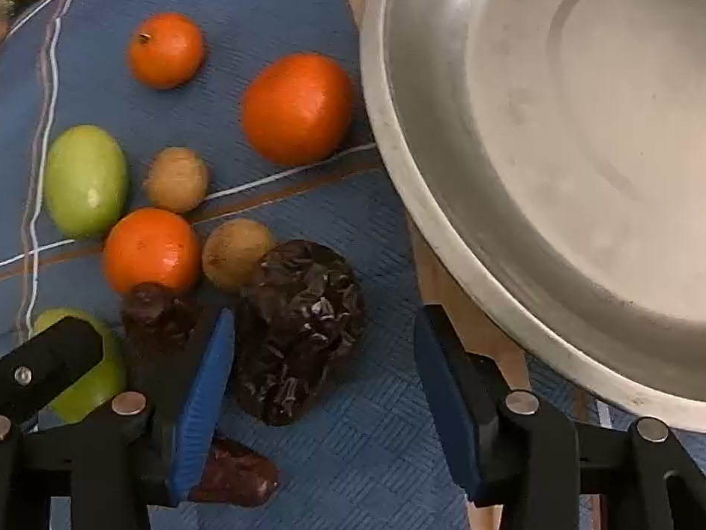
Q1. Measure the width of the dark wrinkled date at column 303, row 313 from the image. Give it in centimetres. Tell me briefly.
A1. 3.4 cm wide.

